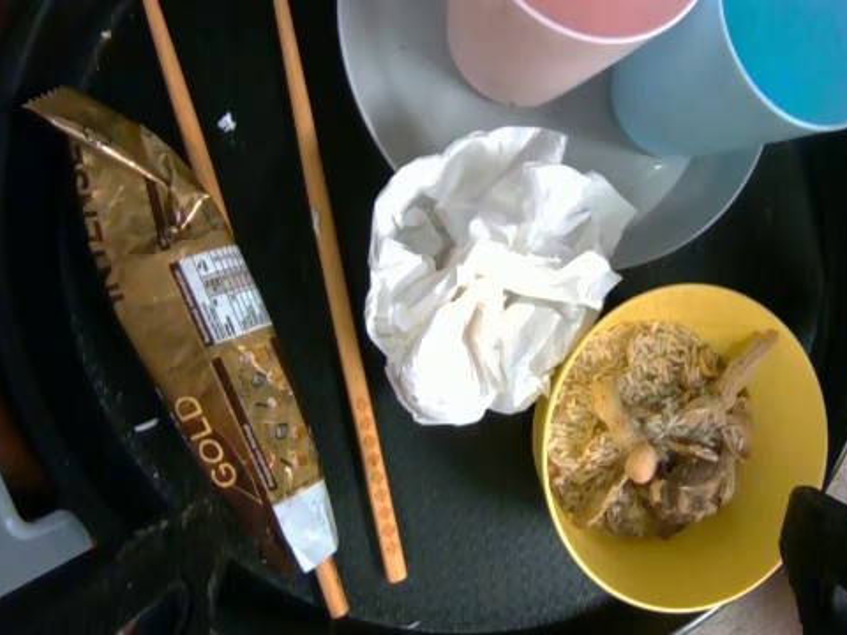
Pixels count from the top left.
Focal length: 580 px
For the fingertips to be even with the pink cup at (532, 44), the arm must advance 115 mm.
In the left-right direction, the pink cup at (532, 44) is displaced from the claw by 8 mm to the right.
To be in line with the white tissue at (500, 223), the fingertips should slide 2 mm to the left.
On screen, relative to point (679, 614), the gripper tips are higher.
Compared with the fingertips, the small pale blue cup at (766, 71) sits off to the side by 93 mm to the right.
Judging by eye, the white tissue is 183 mm from the camera.
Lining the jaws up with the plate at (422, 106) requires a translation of 33 mm to the left and 48 mm up.
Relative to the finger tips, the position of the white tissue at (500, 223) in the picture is higher.
